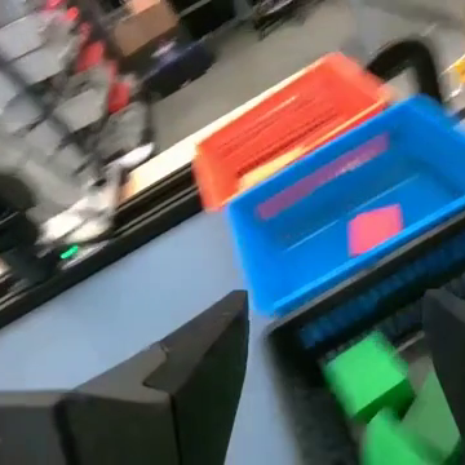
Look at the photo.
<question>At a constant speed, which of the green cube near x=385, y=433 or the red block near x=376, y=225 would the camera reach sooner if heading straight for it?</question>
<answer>The green cube</answer>
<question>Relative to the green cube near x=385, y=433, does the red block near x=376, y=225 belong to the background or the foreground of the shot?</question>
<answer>The background</answer>
